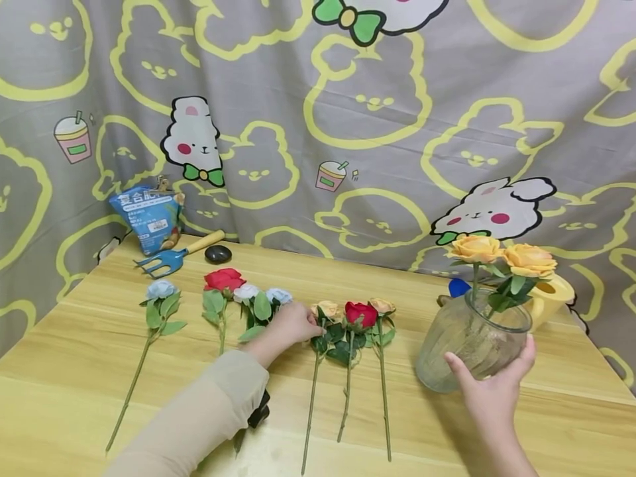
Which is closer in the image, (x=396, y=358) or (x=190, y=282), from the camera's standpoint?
(x=396, y=358)

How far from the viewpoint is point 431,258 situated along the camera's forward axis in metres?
0.720

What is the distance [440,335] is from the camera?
44.4 centimetres

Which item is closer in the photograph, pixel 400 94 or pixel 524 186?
pixel 400 94

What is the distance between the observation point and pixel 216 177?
639 mm

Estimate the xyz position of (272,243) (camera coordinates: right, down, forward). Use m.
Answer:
(-0.108, 0.014, 0.726)

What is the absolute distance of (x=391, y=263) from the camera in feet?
2.435

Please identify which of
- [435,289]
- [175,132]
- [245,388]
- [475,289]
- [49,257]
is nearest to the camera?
[245,388]

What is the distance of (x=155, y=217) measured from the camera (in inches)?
24.28

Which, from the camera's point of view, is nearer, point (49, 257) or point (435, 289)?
point (49, 257)

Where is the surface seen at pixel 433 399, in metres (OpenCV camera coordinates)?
(0.176, 0.274, 0.490)

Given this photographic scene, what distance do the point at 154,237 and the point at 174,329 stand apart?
225 millimetres

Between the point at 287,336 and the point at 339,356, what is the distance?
0.130m

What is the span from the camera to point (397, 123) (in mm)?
532

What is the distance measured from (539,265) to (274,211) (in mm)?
464

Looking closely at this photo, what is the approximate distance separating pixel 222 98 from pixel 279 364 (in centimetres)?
49.2

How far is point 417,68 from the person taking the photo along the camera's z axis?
477 millimetres

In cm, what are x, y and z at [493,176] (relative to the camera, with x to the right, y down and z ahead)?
(30.0, -11.8, 56.0)

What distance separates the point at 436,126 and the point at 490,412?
1.521ft

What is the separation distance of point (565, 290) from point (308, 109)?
0.579 m

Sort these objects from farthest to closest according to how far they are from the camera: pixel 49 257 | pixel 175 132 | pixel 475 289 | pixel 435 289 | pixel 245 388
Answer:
1. pixel 435 289
2. pixel 175 132
3. pixel 49 257
4. pixel 475 289
5. pixel 245 388

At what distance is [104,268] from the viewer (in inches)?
23.17

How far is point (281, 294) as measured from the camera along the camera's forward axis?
1.831ft
